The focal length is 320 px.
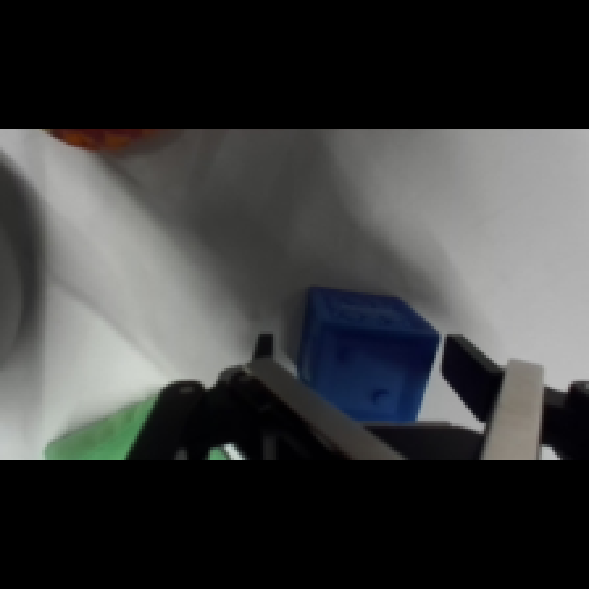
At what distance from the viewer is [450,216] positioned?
17.1 cm

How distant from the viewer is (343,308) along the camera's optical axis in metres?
0.156

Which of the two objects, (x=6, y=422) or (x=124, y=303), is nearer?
(x=124, y=303)

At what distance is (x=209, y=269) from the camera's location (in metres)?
0.175

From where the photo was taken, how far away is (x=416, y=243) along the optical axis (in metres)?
0.175

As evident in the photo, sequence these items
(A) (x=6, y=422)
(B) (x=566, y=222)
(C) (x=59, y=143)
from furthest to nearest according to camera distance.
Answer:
(A) (x=6, y=422)
(B) (x=566, y=222)
(C) (x=59, y=143)

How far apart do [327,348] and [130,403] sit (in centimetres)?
13.9

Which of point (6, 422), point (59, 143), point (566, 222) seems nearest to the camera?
point (59, 143)

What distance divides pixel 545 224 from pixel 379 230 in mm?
91

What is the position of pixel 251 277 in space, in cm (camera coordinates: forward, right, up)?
(17.7, -2.5, 1.2)

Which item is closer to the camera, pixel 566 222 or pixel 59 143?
pixel 59 143

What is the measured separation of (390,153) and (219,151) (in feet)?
0.279

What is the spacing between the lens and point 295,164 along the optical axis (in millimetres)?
160

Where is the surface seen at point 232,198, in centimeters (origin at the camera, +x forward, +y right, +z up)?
(16.4, -3.2, 5.2)

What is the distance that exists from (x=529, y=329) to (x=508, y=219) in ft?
0.235

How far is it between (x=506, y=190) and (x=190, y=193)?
0.540 ft

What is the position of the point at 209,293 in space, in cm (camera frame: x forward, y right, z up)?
(17.9, -4.9, 0.3)

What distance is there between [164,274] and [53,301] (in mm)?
64

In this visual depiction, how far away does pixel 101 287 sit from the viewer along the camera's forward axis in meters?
0.176

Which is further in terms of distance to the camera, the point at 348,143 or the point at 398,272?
the point at 398,272

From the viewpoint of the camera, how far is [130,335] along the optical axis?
18.6 centimetres

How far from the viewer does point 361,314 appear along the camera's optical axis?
0.154 meters

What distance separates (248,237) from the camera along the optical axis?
17.0 cm
